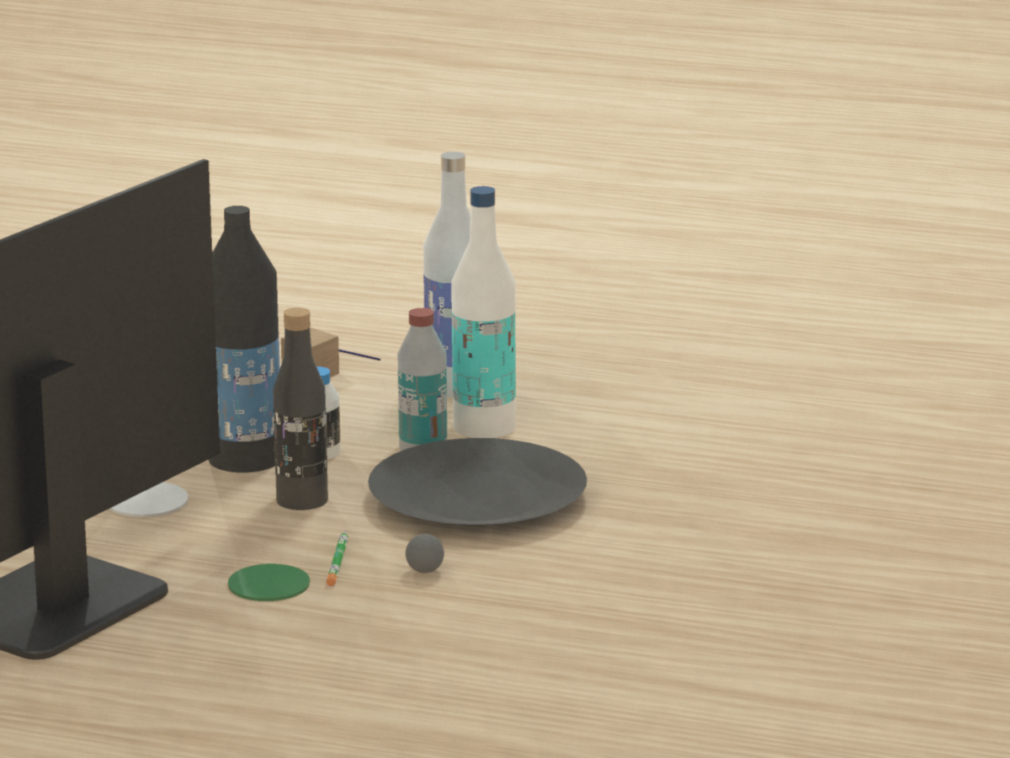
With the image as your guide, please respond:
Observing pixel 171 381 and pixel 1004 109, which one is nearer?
pixel 171 381

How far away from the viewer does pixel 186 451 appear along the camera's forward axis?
3.977 m

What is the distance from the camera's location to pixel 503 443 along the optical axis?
4213 mm

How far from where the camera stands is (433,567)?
3.910 meters

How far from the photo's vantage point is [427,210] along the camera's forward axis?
506.3 centimetres

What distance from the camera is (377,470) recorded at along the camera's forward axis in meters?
4.137

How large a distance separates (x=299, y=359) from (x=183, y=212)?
0.815ft

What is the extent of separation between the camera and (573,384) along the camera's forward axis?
174.89 inches

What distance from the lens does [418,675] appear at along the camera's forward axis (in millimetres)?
3694

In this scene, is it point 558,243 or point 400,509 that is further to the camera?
point 558,243

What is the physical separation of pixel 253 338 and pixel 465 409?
0.295 metres

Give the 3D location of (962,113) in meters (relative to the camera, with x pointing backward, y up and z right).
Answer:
(-5.471, 0.407, 0.701)

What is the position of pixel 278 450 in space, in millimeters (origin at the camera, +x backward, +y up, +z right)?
(-4073, -81, -259)

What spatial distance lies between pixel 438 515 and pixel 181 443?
0.310m

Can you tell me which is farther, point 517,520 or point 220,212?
point 220,212

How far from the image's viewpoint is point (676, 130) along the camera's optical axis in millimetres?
5397

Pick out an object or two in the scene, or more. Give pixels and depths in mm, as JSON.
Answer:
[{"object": "coaster", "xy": [268, 582], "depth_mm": 3897}, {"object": "monitor", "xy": [99, 394], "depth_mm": 3833}]

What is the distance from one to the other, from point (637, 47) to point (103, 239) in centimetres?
216.0
